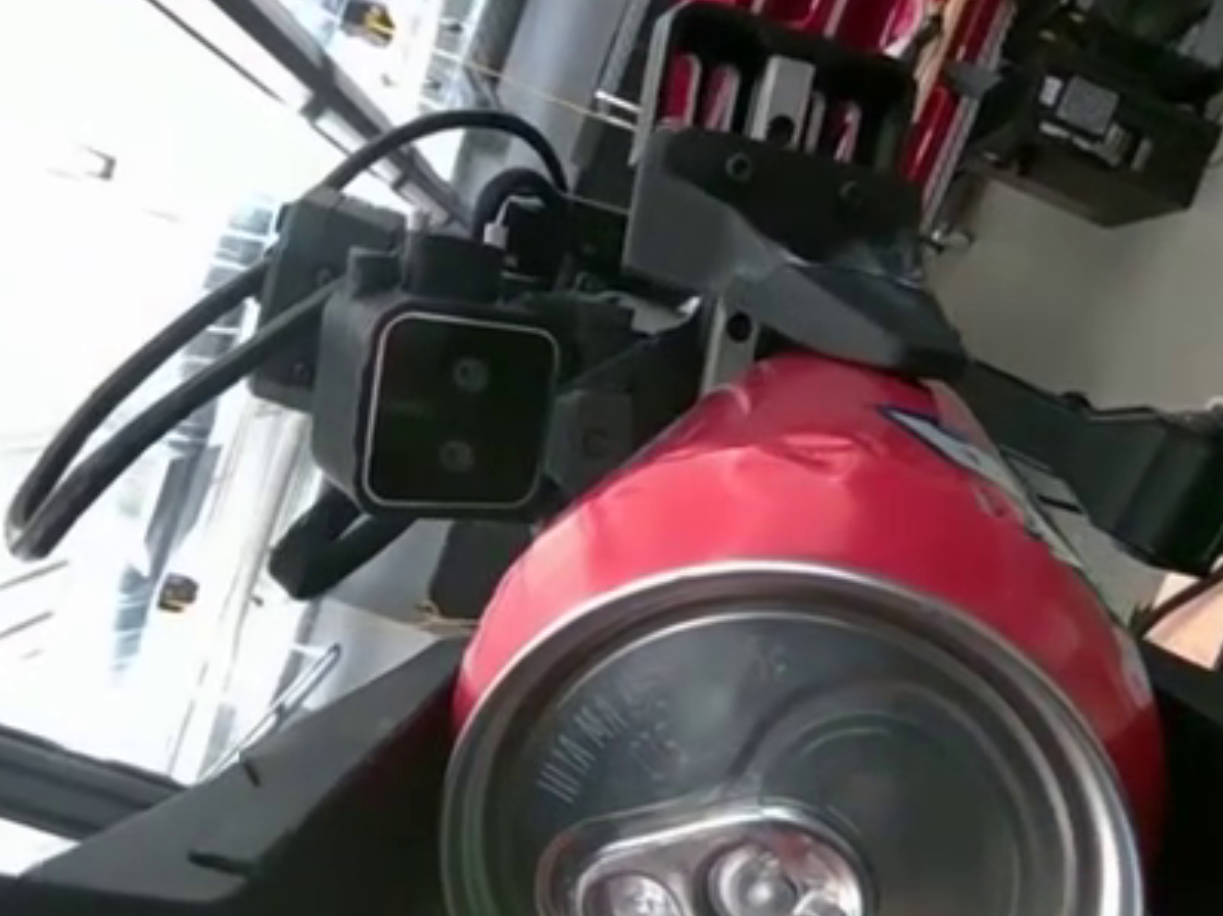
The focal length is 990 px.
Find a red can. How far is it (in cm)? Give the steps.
Position in the image: (798, 816)
Opposite edges: (458, 704), (1150, 704)
Size in the image = 1150 - 458 = 692 px
Actual size ≈ 5.7 cm
Depth = focal length × actual size / size in the image = 990 × 5.7 / 692 = 8.2 cm
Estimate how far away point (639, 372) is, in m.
0.223
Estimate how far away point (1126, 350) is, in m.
2.618
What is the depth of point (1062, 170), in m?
2.744
